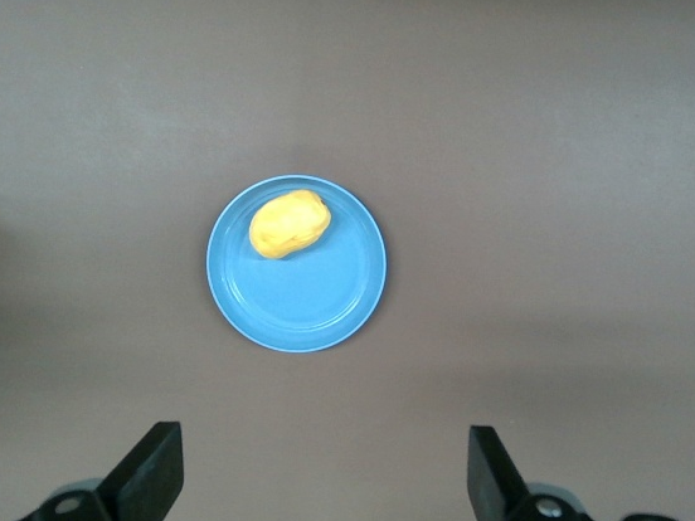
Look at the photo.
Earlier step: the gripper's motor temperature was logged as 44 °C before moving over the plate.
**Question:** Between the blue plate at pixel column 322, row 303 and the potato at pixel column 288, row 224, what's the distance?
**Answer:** About 106 mm.

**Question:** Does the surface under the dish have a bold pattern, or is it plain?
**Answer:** It's plain

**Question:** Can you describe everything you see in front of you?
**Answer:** A round blue plate sits on a plain grey-brown surface, with a single yellow, potato-like object resting on it. Two dark gripper fingers reach in from the bottom left and bottom right. Nothing else is on the surface.

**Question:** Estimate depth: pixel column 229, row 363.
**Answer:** Approximately 578 mm.

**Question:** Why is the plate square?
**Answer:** It isn't square; it's round

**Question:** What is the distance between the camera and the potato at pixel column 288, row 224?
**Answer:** Around 512 mm.

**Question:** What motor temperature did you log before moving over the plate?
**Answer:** The logged motor temperature was 44 °C.

